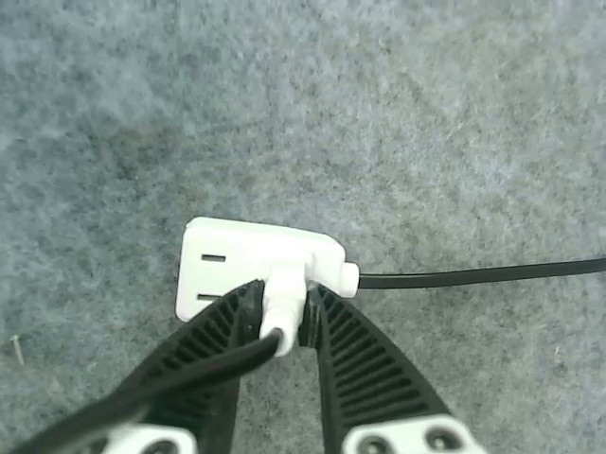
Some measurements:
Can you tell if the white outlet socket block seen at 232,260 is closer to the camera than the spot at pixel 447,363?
yep
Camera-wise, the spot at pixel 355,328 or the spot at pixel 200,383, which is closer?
the spot at pixel 200,383
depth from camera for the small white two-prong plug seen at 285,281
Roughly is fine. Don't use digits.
thirteen centimetres
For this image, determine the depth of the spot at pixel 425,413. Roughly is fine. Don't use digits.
eight centimetres
